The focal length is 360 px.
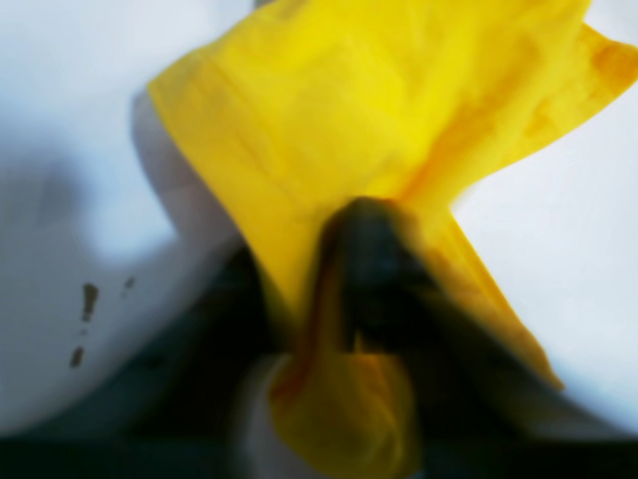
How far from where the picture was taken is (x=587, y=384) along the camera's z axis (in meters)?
0.129

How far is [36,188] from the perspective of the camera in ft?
0.349

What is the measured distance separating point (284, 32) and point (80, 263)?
0.094 meters

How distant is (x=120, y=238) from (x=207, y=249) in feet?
0.082

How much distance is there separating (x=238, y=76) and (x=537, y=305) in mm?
133

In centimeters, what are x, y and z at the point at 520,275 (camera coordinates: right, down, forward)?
(7.7, 1.4, 13.5)

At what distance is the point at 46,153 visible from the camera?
0.360 feet

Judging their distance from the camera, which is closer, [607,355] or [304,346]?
[304,346]

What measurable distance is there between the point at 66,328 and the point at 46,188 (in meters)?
0.041

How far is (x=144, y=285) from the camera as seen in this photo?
0.108m

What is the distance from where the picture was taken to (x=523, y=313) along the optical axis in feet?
0.433

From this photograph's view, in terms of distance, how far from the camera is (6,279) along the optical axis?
0.099m

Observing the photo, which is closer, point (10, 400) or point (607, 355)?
point (10, 400)

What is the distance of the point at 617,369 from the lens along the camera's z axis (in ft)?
0.432

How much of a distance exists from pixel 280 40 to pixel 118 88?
0.054 meters

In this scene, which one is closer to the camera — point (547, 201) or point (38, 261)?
point (38, 261)

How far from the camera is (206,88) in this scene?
0.109 meters

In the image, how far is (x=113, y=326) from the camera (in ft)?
0.341

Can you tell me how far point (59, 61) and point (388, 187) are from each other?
11.3cm

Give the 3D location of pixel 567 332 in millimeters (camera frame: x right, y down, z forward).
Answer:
(94, 35, 133)

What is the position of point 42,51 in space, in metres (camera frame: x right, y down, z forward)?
(-0.088, -0.060, 0.117)
